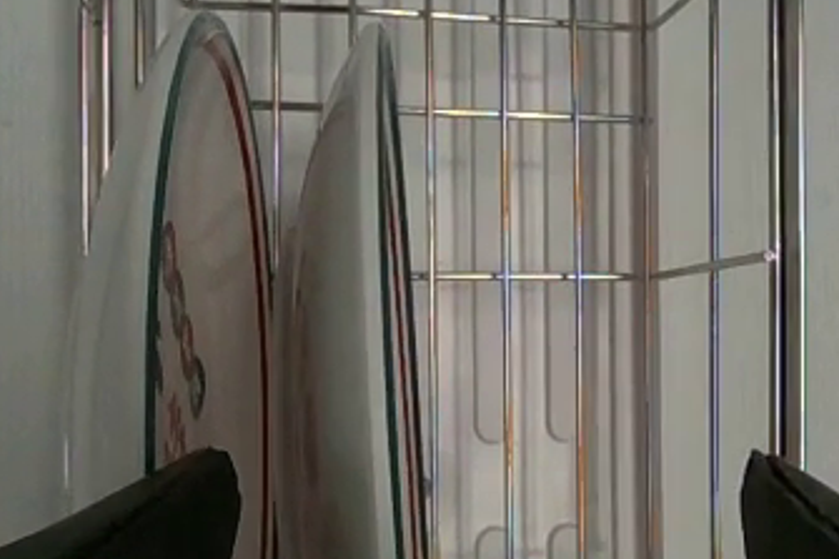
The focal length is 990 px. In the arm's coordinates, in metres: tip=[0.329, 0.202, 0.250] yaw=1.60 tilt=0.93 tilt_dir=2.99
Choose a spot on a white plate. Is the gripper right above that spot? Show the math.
White plate: pixel (346, 344)
Going straight down, the gripper lands at: (371, 422)
Error right in the image: about -0.021 m
Error up in the image: about 0.020 m
Image right, in the arm's axes = (cos(yaw), sin(yaw)) = (cos(1.60), sin(1.60)) = (-0.029, 1.000)
Image up, in the arm's axes = (-sin(yaw), cos(yaw)) = (-1.000, -0.029)
Move = error right * image right + error up * image up = -0.021 * (-0.029, 1.000) + 0.020 * (-1.000, -0.029) = (-0.019, -0.022) m
Target = tip + move = (0.329, 0.202) + (-0.019, -0.022) = (0.310, 0.180) m
Length of the move = sqrt((-0.019)^2 + (-0.022)^2) = 0.029 m
Lined up (within 0.02 m)? 0.029 >= 0.02, so no
